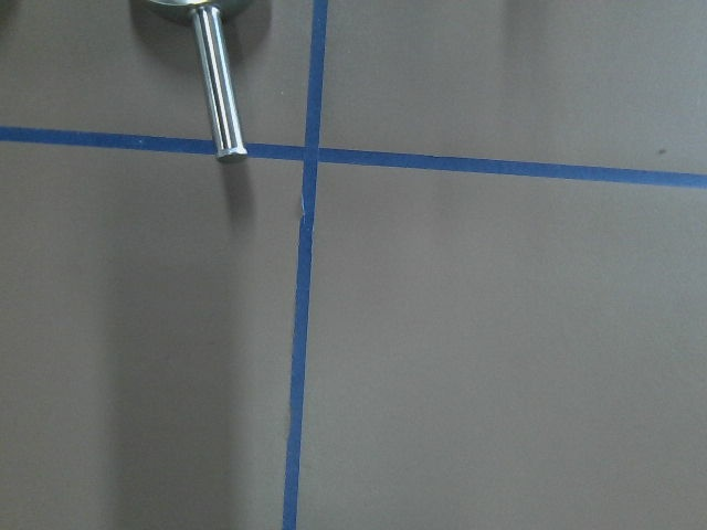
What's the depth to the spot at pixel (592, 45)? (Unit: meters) 0.37 meters
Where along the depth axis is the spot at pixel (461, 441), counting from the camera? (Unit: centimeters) 37 centimeters
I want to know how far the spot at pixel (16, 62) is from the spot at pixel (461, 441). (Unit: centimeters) 41 centimeters
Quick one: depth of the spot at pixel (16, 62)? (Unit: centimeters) 35 centimeters
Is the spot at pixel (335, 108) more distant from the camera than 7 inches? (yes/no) yes
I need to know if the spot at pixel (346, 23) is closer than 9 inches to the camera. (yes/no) no
